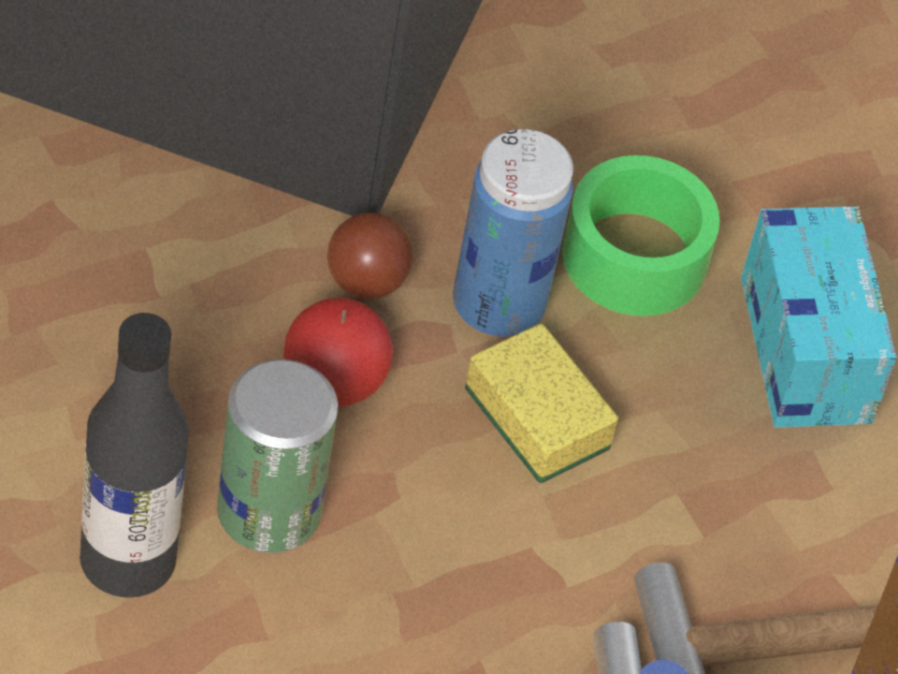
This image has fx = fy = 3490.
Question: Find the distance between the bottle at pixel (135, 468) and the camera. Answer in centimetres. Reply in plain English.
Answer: Along the camera's viewing axis, the bottle at pixel (135, 468) is 204 cm out.

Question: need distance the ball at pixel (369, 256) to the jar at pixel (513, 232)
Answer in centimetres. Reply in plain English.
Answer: The ball at pixel (369, 256) and the jar at pixel (513, 232) sit about 11 cm from each other.

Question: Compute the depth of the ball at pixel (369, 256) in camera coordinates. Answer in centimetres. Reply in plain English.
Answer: The camera is separated from the ball at pixel (369, 256) by 227 cm.

